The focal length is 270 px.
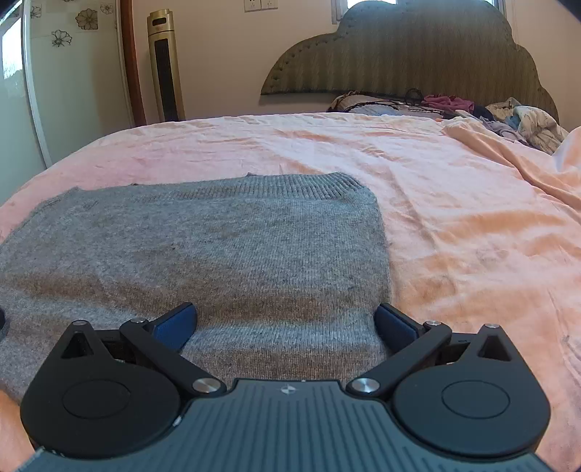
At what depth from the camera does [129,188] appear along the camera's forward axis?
0.902 feet

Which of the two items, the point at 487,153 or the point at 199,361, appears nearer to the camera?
the point at 199,361

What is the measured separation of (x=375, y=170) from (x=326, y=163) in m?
0.063

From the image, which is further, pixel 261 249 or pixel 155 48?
pixel 155 48

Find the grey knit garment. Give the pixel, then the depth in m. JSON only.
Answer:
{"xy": [224, 254], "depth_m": 0.165}

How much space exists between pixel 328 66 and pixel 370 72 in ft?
0.702

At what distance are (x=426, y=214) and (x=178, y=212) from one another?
0.214 m

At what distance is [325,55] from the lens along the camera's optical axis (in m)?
1.089

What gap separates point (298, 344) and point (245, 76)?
140.5 cm

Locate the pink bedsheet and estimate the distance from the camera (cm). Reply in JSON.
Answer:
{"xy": [454, 218], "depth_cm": 20.4}

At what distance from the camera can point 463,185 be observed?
26.4 cm

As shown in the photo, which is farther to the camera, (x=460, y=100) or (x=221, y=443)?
(x=460, y=100)

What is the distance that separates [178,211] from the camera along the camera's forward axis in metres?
0.216

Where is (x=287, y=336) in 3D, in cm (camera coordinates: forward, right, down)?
(12.3, 0.0, 4.4)

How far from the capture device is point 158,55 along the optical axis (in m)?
0.925

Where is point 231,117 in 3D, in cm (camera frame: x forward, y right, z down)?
(62.0, -13.9, -31.5)

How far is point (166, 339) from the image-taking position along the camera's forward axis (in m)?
0.095

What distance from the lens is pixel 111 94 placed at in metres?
1.050

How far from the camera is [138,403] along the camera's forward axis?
0.046 meters
